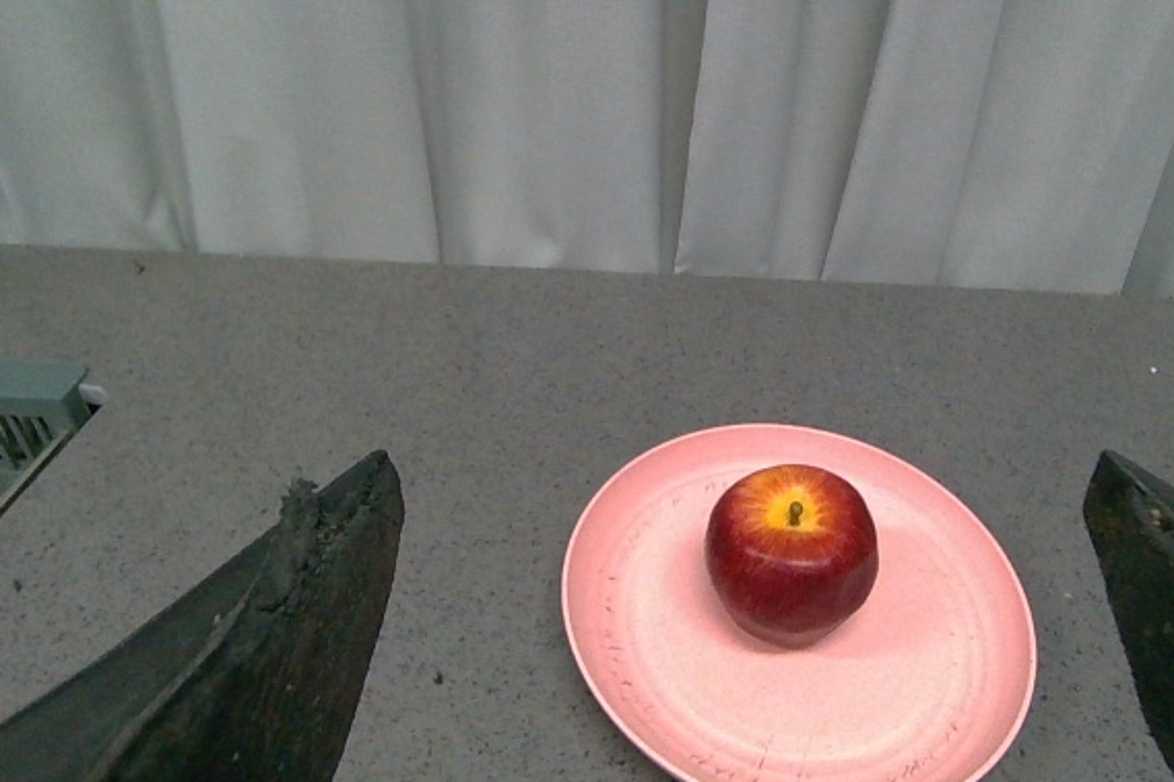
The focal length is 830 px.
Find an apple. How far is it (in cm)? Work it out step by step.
Position in the image: (791, 533)
Edges: (753, 472), (831, 629)
Size in pixels = √((831 − 753)² + (629 − 472)²) = 175 px
Real size ≈ 7.8 cm
Depth = focal length × real size ÷ size in pixels = 830 × 7.8 ÷ 175 = 37.0 cm
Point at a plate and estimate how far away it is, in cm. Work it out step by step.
Position in the image: (888, 717)
Edges: (564, 617), (1030, 617)
Size in pixels = 1030 − 564 = 466 px
Real size ≈ 22.3 cm
Depth = focal length × real size ÷ size in pixels = 830 × 22.3 ÷ 466 = 39.7 cm
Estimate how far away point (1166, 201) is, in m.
0.698
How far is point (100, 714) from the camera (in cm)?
6.0
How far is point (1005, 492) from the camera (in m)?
0.503
